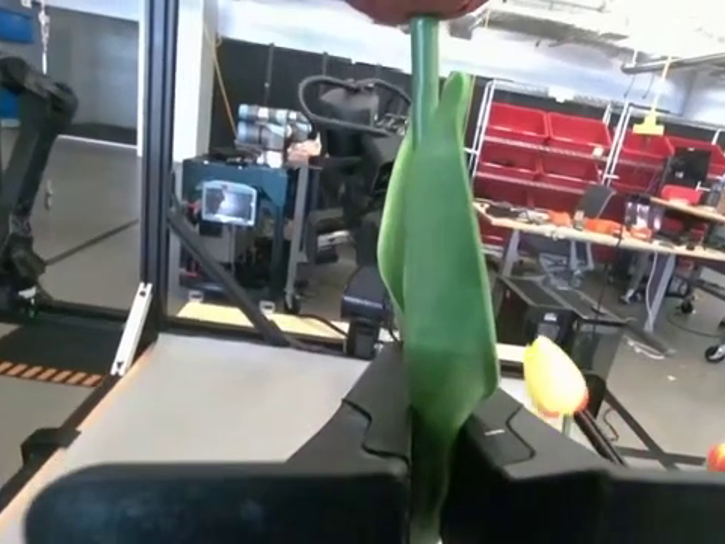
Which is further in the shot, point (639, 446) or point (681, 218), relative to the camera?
point (681, 218)

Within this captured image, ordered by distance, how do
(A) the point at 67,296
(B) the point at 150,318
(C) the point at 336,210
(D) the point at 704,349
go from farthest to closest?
(D) the point at 704,349
(A) the point at 67,296
(B) the point at 150,318
(C) the point at 336,210

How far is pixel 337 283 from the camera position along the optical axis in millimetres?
3238

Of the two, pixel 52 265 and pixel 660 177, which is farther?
pixel 660 177

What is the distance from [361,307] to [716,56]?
5252mm

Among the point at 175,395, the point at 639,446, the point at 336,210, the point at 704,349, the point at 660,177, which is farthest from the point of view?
the point at 660,177

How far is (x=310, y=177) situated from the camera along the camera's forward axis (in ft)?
9.225

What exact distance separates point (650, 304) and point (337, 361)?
3397mm

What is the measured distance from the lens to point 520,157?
4139 mm

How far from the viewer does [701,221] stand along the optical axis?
3444 millimetres

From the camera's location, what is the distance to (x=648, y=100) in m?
4.557

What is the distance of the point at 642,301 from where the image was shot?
385.9 centimetres

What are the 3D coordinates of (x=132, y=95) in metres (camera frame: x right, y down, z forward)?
(-2.145, -1.640, 4.562)

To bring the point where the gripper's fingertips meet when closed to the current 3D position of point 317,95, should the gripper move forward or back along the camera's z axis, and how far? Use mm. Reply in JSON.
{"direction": "forward", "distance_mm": 414}

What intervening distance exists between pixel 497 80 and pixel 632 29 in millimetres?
1419

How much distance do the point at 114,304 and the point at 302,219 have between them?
3.764ft

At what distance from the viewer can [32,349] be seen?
2230mm

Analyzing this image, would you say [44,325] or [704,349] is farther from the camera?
[704,349]

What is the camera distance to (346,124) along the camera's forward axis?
497 mm

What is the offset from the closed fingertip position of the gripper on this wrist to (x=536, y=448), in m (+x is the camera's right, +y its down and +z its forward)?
(0.010, 0.003, -0.048)

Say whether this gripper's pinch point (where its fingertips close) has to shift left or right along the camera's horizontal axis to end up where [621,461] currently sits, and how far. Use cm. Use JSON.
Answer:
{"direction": "right", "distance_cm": 35.6}

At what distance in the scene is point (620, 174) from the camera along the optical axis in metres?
4.166

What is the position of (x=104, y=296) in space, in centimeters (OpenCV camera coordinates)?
(-145.5, 14.0, 276.9)

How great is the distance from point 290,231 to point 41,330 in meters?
2.175

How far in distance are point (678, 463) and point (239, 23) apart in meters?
4.657

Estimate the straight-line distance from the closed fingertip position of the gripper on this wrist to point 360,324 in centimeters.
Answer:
73.3

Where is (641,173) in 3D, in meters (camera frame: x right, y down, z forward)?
(2.417, -0.859, 4.167)
